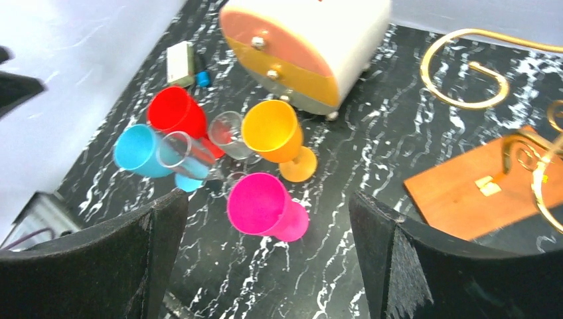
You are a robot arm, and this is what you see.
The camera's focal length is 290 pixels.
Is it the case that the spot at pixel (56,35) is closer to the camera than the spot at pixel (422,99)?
Nope

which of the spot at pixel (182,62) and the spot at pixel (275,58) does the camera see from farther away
spot at pixel (182,62)

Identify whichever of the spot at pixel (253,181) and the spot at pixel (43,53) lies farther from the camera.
spot at pixel (43,53)

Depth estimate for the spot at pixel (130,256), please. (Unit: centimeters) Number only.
9.1

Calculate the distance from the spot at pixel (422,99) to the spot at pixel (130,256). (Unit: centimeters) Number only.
56.2

